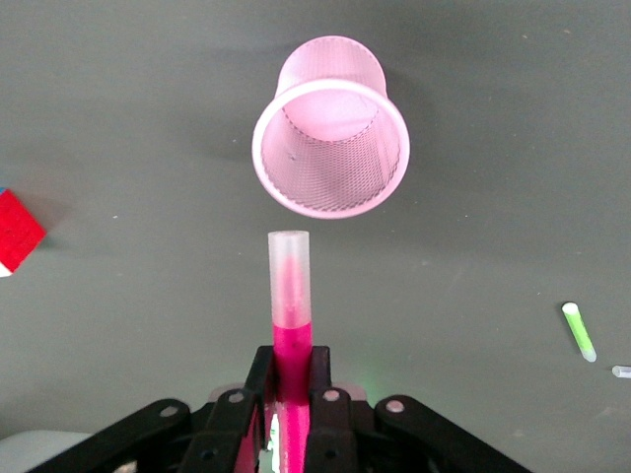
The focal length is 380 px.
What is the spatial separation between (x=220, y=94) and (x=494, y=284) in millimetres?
348

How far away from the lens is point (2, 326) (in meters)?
0.52

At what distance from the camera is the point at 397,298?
453mm

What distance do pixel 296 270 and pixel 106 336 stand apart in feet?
1.64

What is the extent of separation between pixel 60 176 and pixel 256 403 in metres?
0.34

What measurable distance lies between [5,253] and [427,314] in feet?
1.47

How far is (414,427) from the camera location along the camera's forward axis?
0.10m

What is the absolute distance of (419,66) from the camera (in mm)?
276

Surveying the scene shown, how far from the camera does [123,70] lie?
0.28 m

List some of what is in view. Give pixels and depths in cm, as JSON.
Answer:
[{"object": "pink cup", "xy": [330, 149], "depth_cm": 30.5}, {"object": "pink marker", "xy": [289, 297], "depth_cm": 14.2}]

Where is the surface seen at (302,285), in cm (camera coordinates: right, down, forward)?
(-0.6, 1.7, 14.4)

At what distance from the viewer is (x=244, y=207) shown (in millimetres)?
369

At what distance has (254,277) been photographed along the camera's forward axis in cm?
43.6

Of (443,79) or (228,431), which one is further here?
(443,79)

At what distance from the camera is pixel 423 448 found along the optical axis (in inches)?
3.72

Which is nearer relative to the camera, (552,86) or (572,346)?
(552,86)

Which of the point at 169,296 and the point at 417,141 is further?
the point at 169,296

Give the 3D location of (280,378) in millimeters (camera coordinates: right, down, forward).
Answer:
(-15, 53, 147)
